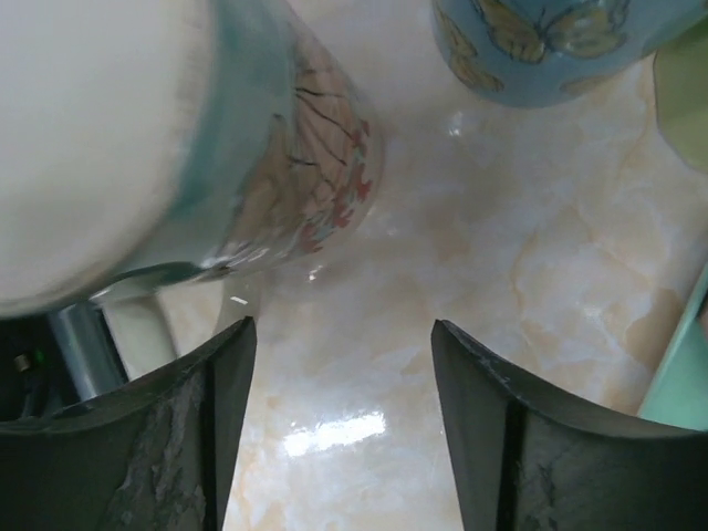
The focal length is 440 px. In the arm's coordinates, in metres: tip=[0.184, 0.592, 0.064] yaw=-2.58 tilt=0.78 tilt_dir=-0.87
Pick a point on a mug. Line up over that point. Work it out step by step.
Mug: pixel (532, 52)
Spot straight below the gripper: (357, 304)
Error right in the image ≈ 0.054 m
Error up in the image ≈ 0.082 m
Image right, in the arm's axes = (cos(yaw), sin(yaw)) = (cos(-2.58), sin(-2.58)) = (-0.846, -0.533)
Image up, in the arm's axes = (-sin(yaw), cos(yaw)) = (0.533, -0.846)
Move = error right · image right + error up · image up = 0.054 · (-0.846, -0.533) + 0.082 · (0.533, -0.846) = (-0.002, -0.098) m
Target = tip + move = (0.184, 0.592) + (-0.002, -0.098) = (0.182, 0.494) m
Distance to move = √((-0.002)² + (-0.098)²) = 0.098 m
Lined up to begin with (within 0.02 m)? 0.098 ≥ 0.02, so no
